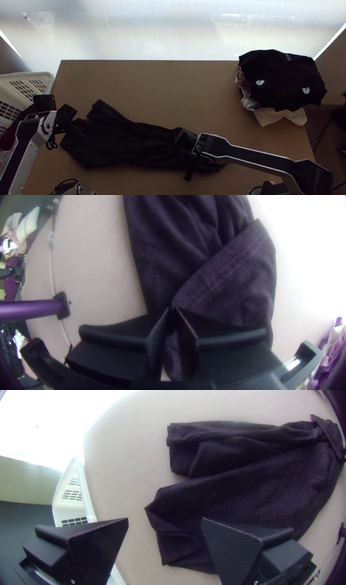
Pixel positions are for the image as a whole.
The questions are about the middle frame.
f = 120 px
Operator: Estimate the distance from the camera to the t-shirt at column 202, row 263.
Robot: 11.9 cm
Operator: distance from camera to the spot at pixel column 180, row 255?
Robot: 12.3 cm
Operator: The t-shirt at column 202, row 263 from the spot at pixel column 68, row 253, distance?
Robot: 22.3 cm
